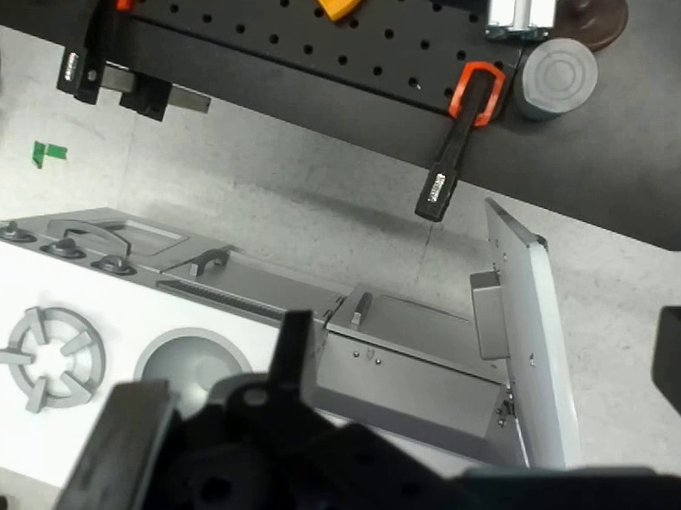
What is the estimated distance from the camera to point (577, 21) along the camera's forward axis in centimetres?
39.5

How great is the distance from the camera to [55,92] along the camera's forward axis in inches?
50.39

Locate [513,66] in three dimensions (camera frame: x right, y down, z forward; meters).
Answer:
(0.117, -0.127, 0.421)

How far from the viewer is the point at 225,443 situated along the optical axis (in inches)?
4.39

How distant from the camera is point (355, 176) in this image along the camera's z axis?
120.1cm

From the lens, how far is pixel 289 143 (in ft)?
3.970

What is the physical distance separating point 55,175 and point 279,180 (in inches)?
18.22

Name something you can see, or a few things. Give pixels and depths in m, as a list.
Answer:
- door [542, 340]: 0.333 m
- grey cylinder [556, 78]: 0.371 m

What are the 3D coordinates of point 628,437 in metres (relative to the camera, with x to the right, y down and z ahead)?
(0.564, 0.357, 1.202)

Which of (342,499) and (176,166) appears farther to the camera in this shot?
(176,166)

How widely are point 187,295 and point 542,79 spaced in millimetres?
582

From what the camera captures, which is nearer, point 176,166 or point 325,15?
point 325,15

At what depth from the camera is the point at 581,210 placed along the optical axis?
43.9cm

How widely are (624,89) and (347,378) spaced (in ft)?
1.936

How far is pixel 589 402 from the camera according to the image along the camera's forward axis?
3.958ft

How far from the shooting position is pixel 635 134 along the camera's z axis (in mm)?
426

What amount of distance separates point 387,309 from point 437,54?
65.8 centimetres

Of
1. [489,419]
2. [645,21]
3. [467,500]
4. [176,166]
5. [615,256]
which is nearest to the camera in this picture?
[467,500]
